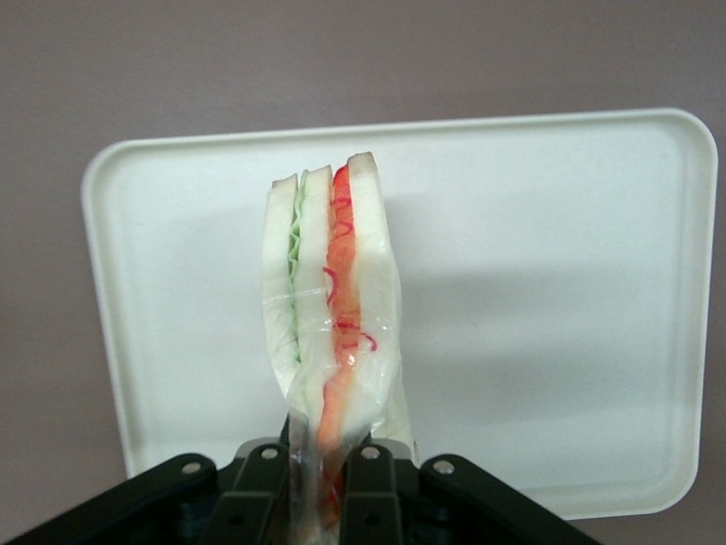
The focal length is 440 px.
> When you look at this photo, can you tell me which of the two, the tray at pixel 545,284 or the sandwich at pixel 331,307, is positioned farther away from the camera that took it? Answer in JSON.
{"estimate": "tray"}
> Report the point-to-point distance between the tray at pixel 545,284 and the sandwich at pixel 331,307. In mm, please. Answer in JSON.
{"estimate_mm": 193}
> What's the spatial distance between the point at 34,201 and the point at 432,73? In mm, please. Answer in JSON.
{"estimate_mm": 255}
> Depth estimate for the point at 570,219, please. In mm, please. Answer in JSON.
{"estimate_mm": 276}
> Work out how far the point at 677,313 is from the camera's viewpoint. In mm, please. Answer in JSON.
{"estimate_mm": 287}
